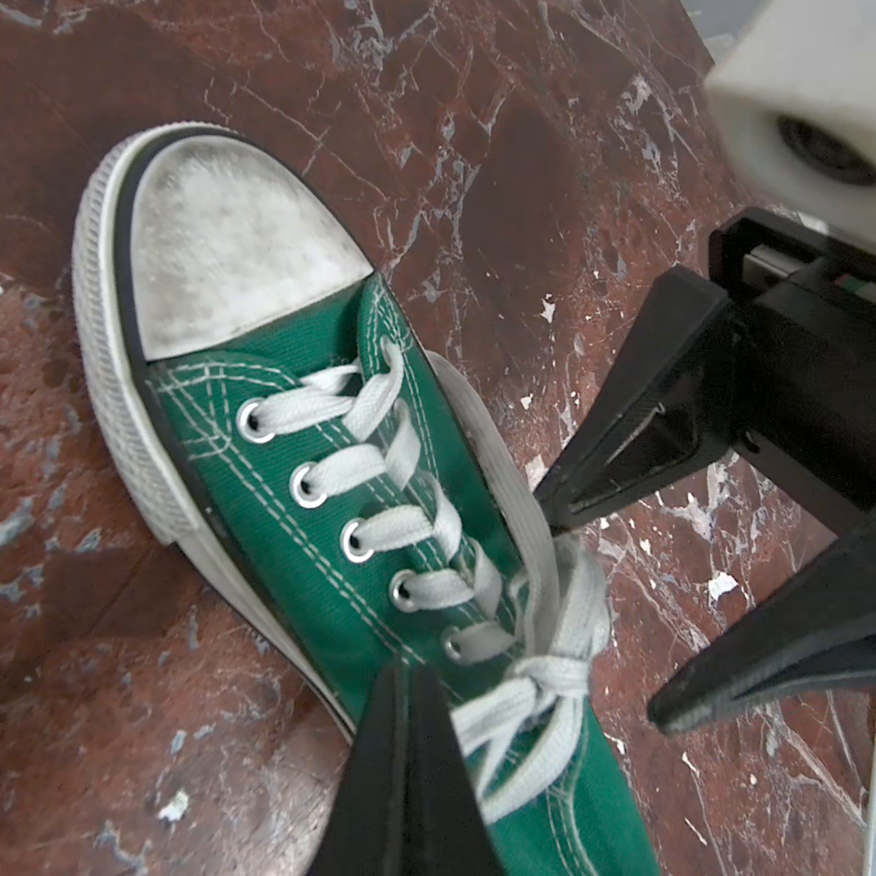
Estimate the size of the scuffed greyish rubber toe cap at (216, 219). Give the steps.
Actual size ~ 4.6 cm
Edges: (181, 139), (263, 324)
Size in pixels = sqrt((263 - 181)**2 + (324 - 139)**2) = 202 px
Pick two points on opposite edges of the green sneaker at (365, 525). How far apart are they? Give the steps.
Actual size ~ 9.1 cm
Edges: (248, 620), (492, 424)
Size in pixels = sqrt((492 - 248)**2 + (620 - 424)**2) = 313 px
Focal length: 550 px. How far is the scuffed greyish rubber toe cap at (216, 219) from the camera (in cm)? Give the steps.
Depth = focal length * actual size / size in pixels = 550 * 4.6 / 202 = 12.5 cm
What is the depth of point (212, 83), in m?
0.190
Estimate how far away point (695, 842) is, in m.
0.219
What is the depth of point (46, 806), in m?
0.116
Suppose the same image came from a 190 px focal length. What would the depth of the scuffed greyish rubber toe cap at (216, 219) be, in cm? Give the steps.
Depth = focal length * actual size / size in pixels = 190 * 4.6 / 202 = 4.3 cm
